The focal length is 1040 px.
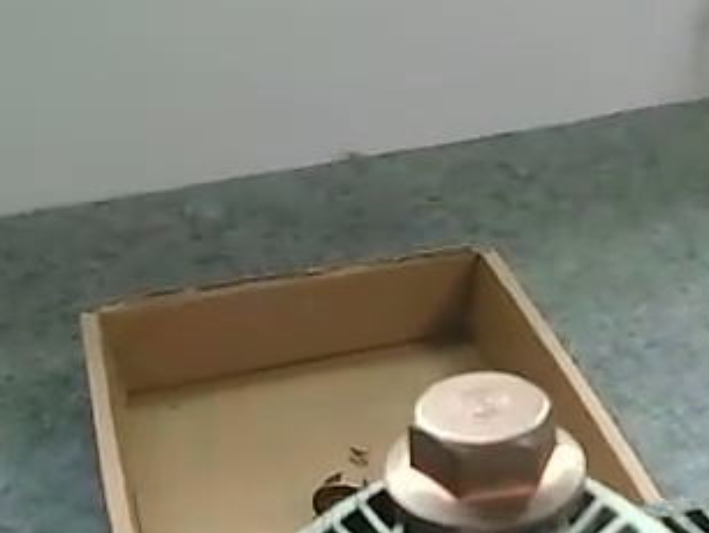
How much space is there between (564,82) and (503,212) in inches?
4.52

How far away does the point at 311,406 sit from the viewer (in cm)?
48.2

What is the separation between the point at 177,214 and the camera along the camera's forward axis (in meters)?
0.618

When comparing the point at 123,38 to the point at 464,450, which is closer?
the point at 464,450

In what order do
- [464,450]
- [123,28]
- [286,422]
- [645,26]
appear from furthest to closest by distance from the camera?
[645,26] > [123,28] > [286,422] > [464,450]

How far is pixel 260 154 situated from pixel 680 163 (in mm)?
264

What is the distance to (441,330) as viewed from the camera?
52.0 cm

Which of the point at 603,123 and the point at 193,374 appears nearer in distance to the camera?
the point at 193,374

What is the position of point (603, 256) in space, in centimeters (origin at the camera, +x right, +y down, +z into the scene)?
(14.0, -0.6, 57.9)

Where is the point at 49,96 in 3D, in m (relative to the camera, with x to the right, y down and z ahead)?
(-0.161, -0.090, 0.593)

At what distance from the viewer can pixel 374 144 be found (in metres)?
0.662

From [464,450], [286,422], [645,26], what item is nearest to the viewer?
[464,450]

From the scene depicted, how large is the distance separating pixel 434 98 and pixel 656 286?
7.46 inches

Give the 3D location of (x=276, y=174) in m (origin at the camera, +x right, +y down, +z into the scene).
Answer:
(-0.046, -0.055, 0.650)

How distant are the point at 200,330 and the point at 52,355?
3.34 inches

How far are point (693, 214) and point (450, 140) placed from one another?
162 mm

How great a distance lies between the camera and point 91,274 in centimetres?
57.4

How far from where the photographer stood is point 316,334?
50.3 centimetres

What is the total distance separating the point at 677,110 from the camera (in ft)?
2.348

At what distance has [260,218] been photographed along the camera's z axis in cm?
61.2

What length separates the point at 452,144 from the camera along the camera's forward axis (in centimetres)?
67.7

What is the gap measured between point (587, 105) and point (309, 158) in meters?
0.189
